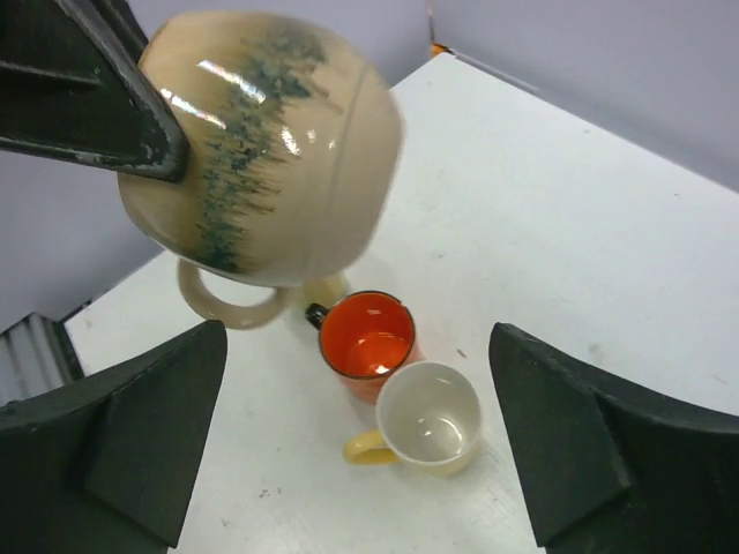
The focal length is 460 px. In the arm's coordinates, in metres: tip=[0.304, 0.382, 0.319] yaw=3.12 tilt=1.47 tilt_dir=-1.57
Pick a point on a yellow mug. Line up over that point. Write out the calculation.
Yellow mug: pixel (430, 414)
Spot straight below the gripper: (426, 469)
Error right in the picture ~ 0.000 m
Error up in the picture ~ 0.066 m
Picture right, in the arm's axes = (cos(yaw), sin(yaw)) = (cos(3.12), sin(3.12)) = (-1.000, 0.022)
Picture up, in the arm's axes = (-sin(yaw), cos(yaw)) = (-0.022, -1.000)
Move = error right * picture right + error up * picture up = 0.000 * (-1.000, 0.022) + 0.066 * (-0.022, -1.000) = (-0.001, -0.066) m
Goal = tip + move = (0.304, 0.382) + (-0.001, -0.066) = (0.303, 0.316) m
Length of the move = sqrt((-0.001)**2 + (-0.066)**2) = 0.066 m
Lined up to begin with (within 0.02 m)? 0.066 >= 0.02, so no
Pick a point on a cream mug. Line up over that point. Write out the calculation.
Cream mug: pixel (289, 118)
Spot straight below the gripper: (426, 469)
Error right in the picture ~ -0.010 m
Error up in the picture ~ 0.048 m
Picture right, in the arm's axes = (cos(yaw), sin(yaw)) = (cos(3.12), sin(3.12)) = (-1.000, 0.022)
Picture up, in the arm's axes = (-sin(yaw), cos(yaw)) = (-0.022, -1.000)
Move = error right * picture right + error up * picture up = -0.010 * (-1.000, 0.022) + 0.048 * (-0.022, -1.000) = (0.009, -0.048) m
Goal = tip + move = (0.304, 0.382) + (0.009, -0.048) = (0.313, 0.334) m
Length of the move = sqrt(0.009**2 + (-0.048)**2) = 0.049 m
Lined up to begin with (within 0.02 m)? 0.049 >= 0.02, so no
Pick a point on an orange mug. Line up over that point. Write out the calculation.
Orange mug: pixel (367, 341)
Spot straight below the gripper: (426, 469)
Error right in the picture ~ -0.060 m
Error up in the picture ~ 0.147 m
Picture right, in the arm's axes = (cos(yaw), sin(yaw)) = (cos(3.12), sin(3.12)) = (-1.000, 0.022)
Picture up, in the arm's axes = (-sin(yaw), cos(yaw)) = (-0.022, -1.000)
Move = error right * picture right + error up * picture up = -0.060 * (-1.000, 0.022) + 0.147 * (-0.022, -1.000) = (0.057, -0.148) m
Goal = tip + move = (0.304, 0.382) + (0.057, -0.148) = (0.361, 0.234) m
Length of the move = sqrt(0.057**2 + (-0.148)**2) = 0.159 m
Lined up to begin with (within 0.02 m)? 0.159 >= 0.02, so no
